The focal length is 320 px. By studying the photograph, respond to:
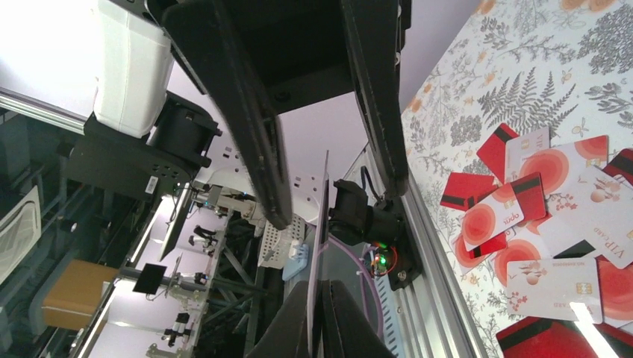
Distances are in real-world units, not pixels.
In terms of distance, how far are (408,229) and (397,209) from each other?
0.06 metres

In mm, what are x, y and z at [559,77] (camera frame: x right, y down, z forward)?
(280, -121, 368)

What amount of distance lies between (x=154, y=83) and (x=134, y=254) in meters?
3.73

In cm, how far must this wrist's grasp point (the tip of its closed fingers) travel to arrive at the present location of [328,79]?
9.6

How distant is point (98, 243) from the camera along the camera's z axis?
16.077ft

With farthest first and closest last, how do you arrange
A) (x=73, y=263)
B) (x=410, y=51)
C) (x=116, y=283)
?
(x=73, y=263), (x=116, y=283), (x=410, y=51)

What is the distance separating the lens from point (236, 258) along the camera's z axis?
330.8 cm

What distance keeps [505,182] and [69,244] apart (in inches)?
218.52

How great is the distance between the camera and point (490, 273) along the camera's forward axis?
0.37 metres

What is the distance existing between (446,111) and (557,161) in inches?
9.39

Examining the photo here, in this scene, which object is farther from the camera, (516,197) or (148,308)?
(148,308)

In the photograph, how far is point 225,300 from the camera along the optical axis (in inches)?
126.69

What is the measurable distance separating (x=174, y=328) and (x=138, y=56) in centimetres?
354.0

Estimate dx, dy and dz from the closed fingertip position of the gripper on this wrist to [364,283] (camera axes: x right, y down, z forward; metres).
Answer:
(0.085, 0.156, 0.502)

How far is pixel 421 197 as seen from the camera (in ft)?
1.75

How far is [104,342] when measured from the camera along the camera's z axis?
3.05 meters

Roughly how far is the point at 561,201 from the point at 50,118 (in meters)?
0.98

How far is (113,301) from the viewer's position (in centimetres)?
314.9

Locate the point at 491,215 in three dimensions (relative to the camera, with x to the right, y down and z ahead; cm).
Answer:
(21.1, 4.1, 38.8)

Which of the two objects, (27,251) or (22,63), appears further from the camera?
(27,251)

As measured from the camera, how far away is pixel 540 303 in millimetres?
302

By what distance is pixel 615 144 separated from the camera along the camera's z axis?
0.957 ft

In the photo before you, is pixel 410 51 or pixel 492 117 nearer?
pixel 492 117

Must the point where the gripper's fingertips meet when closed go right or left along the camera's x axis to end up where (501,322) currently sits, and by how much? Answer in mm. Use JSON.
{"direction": "right", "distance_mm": 191}

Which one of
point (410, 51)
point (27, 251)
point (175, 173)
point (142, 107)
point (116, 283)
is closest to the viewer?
point (142, 107)

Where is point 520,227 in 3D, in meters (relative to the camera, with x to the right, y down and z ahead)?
(0.222, 0.050, 0.348)

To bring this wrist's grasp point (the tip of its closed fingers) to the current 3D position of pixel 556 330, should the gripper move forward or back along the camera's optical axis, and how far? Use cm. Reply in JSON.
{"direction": "forward", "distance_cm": 18.8}
